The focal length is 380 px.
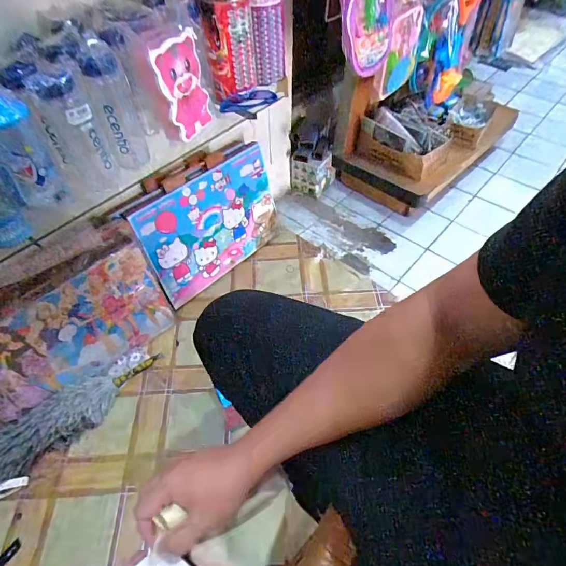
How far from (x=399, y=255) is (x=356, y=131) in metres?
0.48

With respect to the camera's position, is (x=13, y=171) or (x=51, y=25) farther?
(x=51, y=25)

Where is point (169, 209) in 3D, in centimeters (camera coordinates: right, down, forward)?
(-32.0, -20.6, 107.2)

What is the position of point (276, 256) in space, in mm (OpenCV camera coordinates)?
(-24, -98, 1392)

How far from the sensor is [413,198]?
1.51 metres

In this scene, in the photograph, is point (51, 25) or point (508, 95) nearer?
point (51, 25)

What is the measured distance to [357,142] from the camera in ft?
4.78

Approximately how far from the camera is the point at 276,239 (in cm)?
140.1

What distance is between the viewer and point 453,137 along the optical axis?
1390 mm

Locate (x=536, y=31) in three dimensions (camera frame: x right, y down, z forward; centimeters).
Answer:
(145.3, -144.1, 218.2)

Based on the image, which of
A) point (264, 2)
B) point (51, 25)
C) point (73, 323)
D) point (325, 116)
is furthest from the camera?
point (325, 116)

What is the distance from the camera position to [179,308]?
47.25 inches

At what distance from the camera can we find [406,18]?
1068 mm

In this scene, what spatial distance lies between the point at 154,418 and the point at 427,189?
3.918 feet

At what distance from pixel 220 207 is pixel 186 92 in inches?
17.88

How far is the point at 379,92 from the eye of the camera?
121.3cm

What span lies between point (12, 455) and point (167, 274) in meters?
0.58

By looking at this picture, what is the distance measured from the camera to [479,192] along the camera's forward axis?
156.4 cm

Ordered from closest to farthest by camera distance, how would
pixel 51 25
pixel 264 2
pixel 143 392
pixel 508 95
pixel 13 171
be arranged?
pixel 13 171
pixel 51 25
pixel 264 2
pixel 143 392
pixel 508 95

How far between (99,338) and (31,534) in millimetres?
454

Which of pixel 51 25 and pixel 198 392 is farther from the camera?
pixel 198 392

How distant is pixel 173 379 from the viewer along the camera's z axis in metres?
1.08

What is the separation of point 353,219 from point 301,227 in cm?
21.7
